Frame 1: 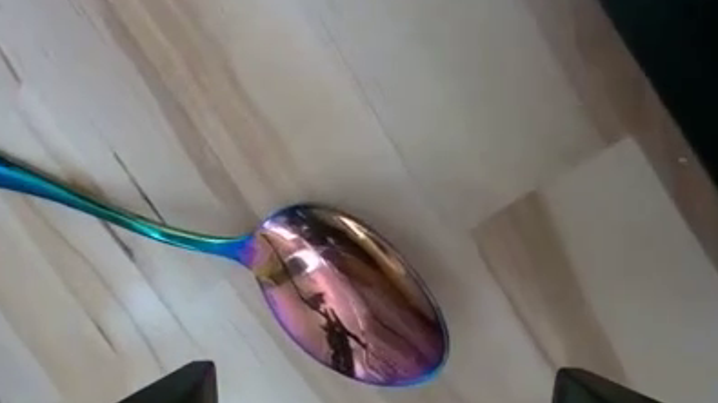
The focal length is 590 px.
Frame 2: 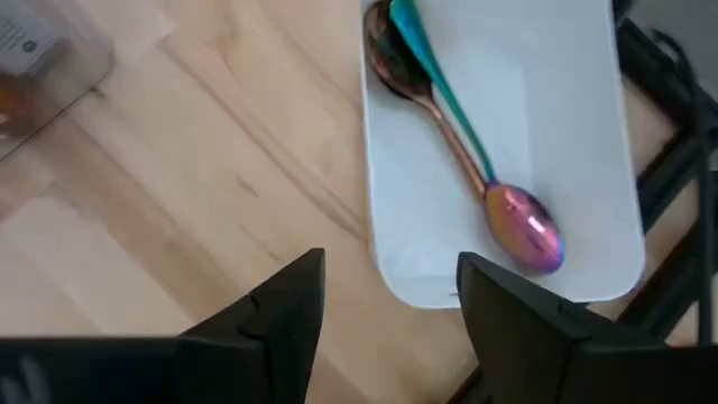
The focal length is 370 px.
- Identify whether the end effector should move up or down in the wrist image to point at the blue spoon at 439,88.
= up
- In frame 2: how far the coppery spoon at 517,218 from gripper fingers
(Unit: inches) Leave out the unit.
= 6.1
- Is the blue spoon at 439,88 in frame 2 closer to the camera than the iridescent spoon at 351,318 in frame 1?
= Nope.
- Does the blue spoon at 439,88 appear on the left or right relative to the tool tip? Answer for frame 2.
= right
